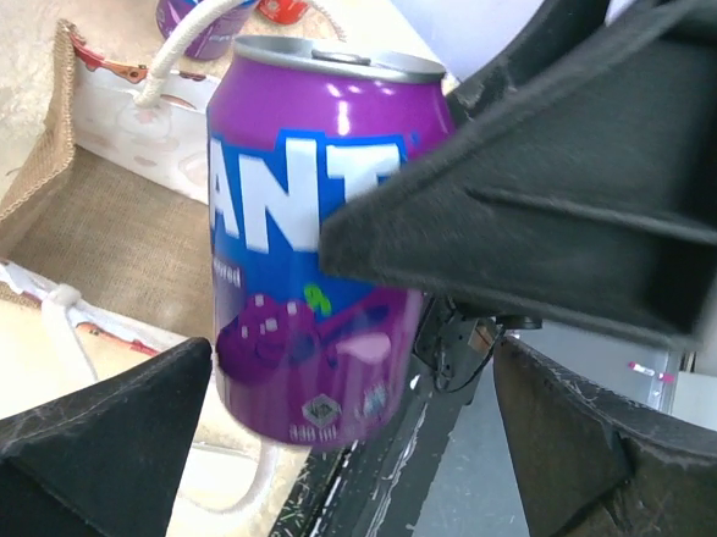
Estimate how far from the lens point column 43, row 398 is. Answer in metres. approx. 0.34 m
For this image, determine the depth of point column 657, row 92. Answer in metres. approx. 0.09 m
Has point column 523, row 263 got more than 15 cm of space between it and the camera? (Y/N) N
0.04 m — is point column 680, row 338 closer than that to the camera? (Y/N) N
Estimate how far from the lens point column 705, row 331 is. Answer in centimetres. approx. 9 cm
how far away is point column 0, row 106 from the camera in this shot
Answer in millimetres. approx. 353 mm
